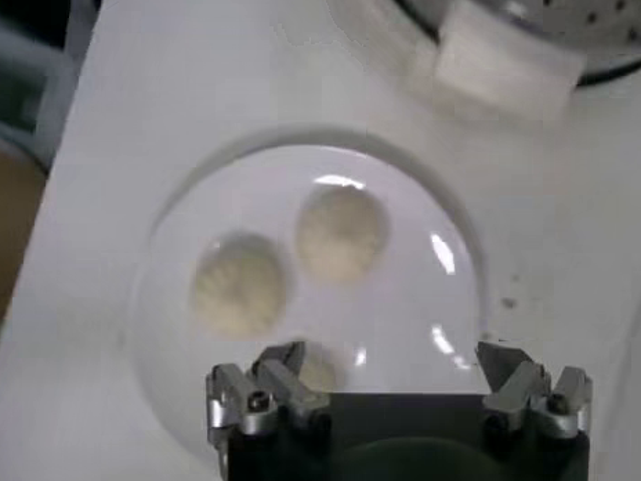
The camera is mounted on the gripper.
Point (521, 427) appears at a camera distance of 0.142 m.
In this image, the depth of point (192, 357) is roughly 0.406 m.
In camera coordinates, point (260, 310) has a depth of 0.409 m.
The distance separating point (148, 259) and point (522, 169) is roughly 0.355 m.
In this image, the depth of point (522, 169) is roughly 0.425 m.
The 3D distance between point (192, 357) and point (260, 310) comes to 0.070 m.
